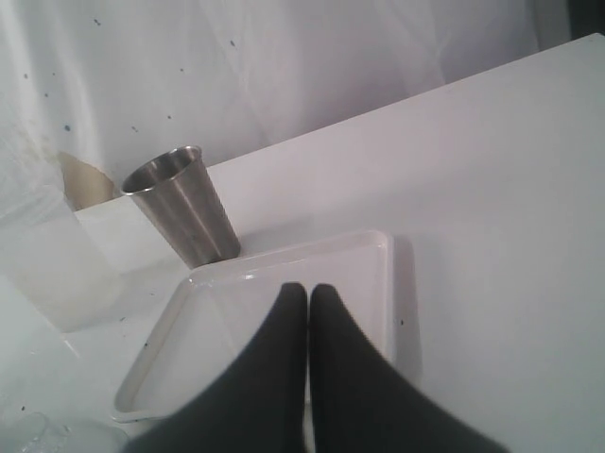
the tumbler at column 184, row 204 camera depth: 46.2 cm
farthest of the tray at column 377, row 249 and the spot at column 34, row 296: the spot at column 34, row 296
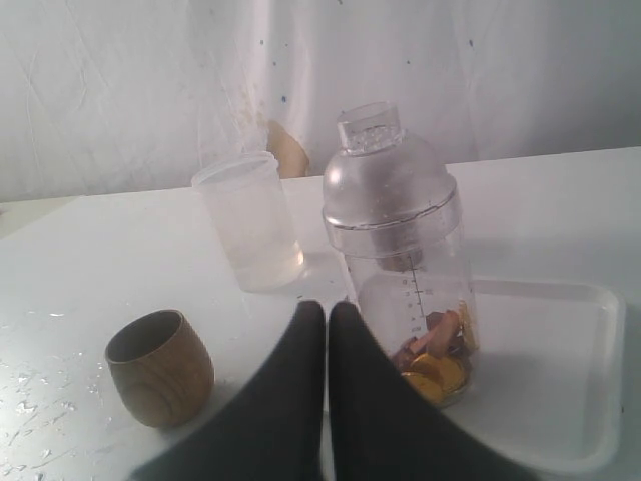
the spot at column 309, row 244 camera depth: 65.9 cm
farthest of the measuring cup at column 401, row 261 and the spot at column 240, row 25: the spot at column 240, row 25
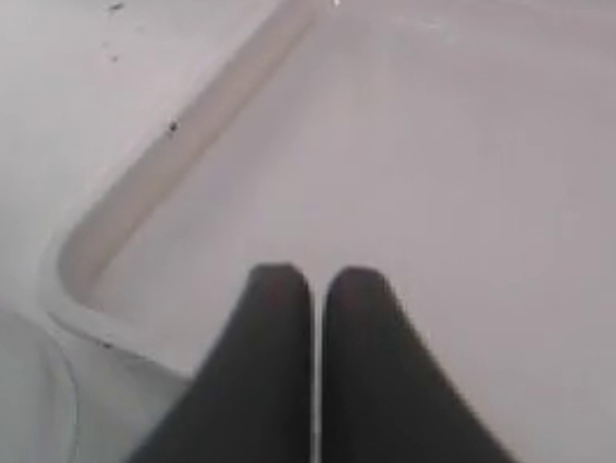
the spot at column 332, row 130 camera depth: 36.6 cm
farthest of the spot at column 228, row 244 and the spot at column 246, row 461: the spot at column 228, row 244
